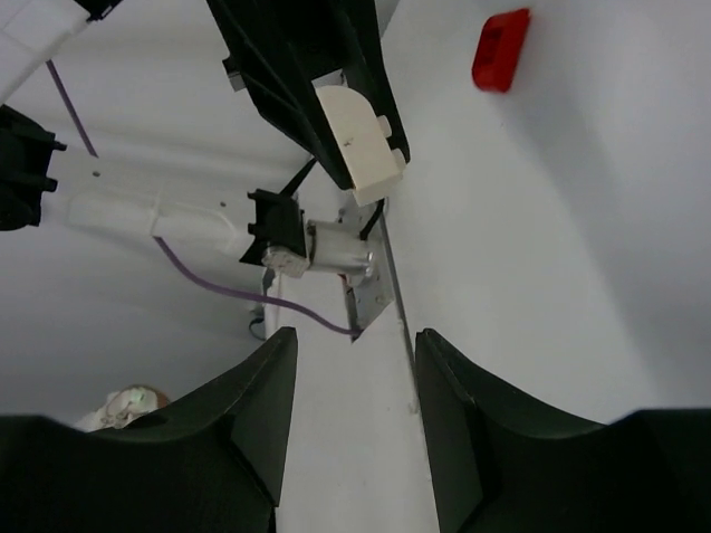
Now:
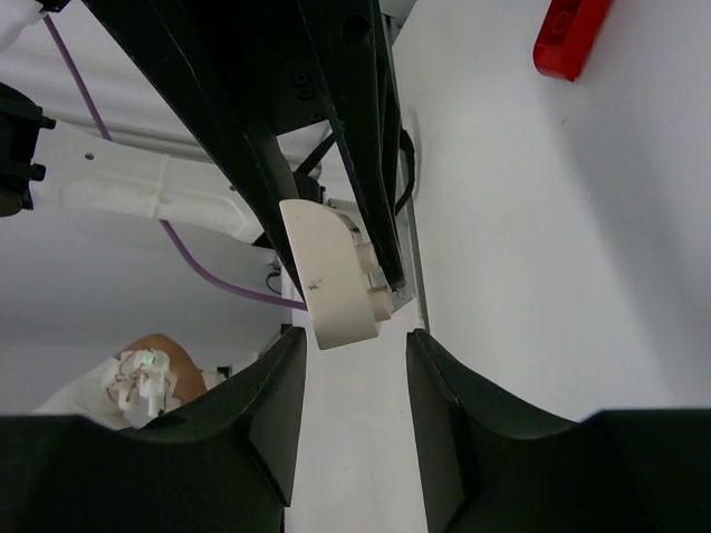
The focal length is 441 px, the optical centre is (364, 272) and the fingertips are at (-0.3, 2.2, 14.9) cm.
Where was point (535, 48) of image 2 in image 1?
[473, 71]
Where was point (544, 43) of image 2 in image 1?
[479, 66]
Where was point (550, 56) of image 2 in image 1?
[485, 74]
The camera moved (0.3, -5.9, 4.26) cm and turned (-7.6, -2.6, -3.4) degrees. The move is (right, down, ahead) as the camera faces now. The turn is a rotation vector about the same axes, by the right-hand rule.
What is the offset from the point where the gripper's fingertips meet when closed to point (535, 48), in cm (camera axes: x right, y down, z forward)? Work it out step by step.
Same point in image 1: (473, 71)
Lens distortion: small
With the camera's turn undone = (473, 71) rotated by (7.6, 2.6, 3.4) degrees = (518, 0)
Parallax in y = 0 - 48 = -48 px
Pixels from centre = 0 - 272 = -272 px
Depth = (focal length * move down - pixels from centre * move ahead) / parallax = (441 * (-5.9) - (-272) * 4.26) / (-48) = (-2601.9 - (-1158.72)) / (-48) = -1443.18 / (-48) = 30.1 cm
Right of the camera: about 11.8 cm
Down from the camera: about -15.5 cm
Offset = (right, down, depth) - fingertips = (11.8, -15.5, 30.1) - (-0.3, 2.2, 14.9) = (12.1, -17.7, 15.2) cm
Is that point where the fingertips would close? no
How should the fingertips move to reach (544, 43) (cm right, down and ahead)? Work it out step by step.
Same point in image 1: (479, 66)
Lens distortion: small
With the camera's turn undone = (479, 66) rotated by (7.6, 2.6, 3.4) degrees = (525, -5)
Parallax in y = -5 - 43 = -48 px
Pixels from centre = -5 - 272 = -277 px
Depth = (focal length * move down - pixels from centre * move ahead) / parallax = (441 * (-5.9) - (-277) * 4.26) / (-48) = (-2601.9 - (-1180.02)) / (-48) = -1421.88 / (-48) = 29.6 cm
Right of the camera: about 12.3 cm
Down from the camera: about -15.6 cm
Offset = (right, down, depth) - fingertips = (12.3, -15.6, 29.6) - (-0.3, 2.2, 14.9) = (12.6, -17.8, 14.7) cm
Is that point where the fingertips would close? no
